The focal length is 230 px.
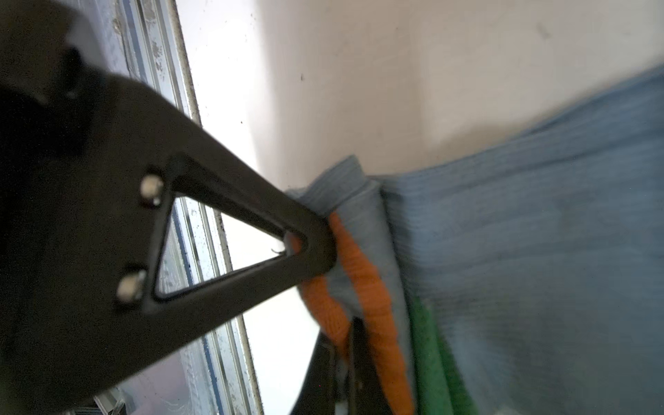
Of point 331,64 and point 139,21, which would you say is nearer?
point 331,64

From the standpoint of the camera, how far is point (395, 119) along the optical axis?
0.305 feet

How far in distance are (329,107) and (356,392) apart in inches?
3.95

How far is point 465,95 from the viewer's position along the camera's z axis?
79mm

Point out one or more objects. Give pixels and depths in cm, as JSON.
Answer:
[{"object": "orange cuff", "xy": [374, 298], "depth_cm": 8.2}]

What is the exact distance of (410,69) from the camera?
0.087 meters

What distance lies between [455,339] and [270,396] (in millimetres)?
161

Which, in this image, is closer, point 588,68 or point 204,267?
point 588,68

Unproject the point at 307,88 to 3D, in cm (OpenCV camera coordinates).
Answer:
(-1.5, -5.2, 11.4)

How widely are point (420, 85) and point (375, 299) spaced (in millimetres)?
74

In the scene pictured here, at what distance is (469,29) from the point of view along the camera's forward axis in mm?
75

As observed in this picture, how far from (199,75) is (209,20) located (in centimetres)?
3.3

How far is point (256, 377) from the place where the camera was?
0.186 metres

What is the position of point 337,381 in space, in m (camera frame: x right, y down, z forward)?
(-0.001, 0.055, 0.076)

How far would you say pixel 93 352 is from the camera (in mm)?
42

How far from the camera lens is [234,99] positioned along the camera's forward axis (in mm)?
146

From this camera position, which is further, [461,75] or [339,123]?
[339,123]

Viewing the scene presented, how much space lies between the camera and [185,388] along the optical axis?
0.268 meters
